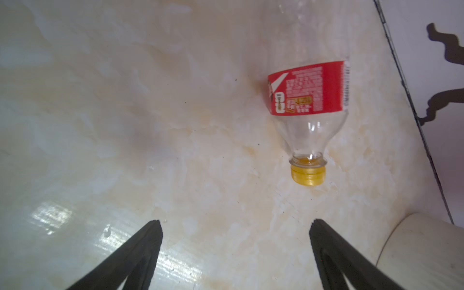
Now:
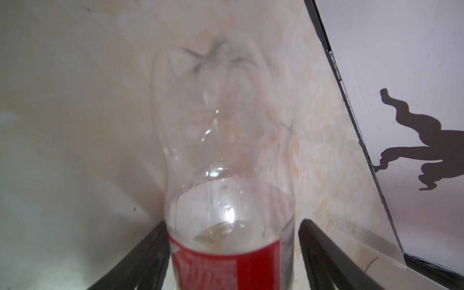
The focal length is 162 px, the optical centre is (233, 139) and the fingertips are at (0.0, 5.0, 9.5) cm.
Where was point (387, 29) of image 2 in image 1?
out of view
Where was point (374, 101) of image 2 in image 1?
[420, 41]
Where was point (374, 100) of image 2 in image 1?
[420, 39]
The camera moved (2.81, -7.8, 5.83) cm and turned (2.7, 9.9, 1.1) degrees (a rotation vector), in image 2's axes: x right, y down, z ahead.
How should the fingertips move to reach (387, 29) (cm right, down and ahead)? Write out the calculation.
In image 1: out of view, so can't triangulate
Depth ≈ 16.3 cm
Right of the camera ≈ 15.6 cm
Down from the camera ≈ -10.3 cm
Offset = (right, down, depth) - fingertips = (15.6, -10.3, 16.3) - (0.0, 5.0, 9.5) = (15.6, -15.3, 6.8) cm
If I closed now, would that point be between the fingertips? no
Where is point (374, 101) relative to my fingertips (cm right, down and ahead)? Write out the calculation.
In image 1: (420, 41)
Lens distortion: small, but non-square pixels can throw off triangulation
Depth ≈ 22.4 cm
Right of the camera ≈ 19.6 cm
Down from the camera ≈ -4.8 cm
Offset = (right, down, depth) - fingertips = (19.6, -4.8, 22.4) - (0.0, 5.0, 9.5) = (19.6, -9.8, 12.9) cm
If I closed now, would that point be between the fingertips? no
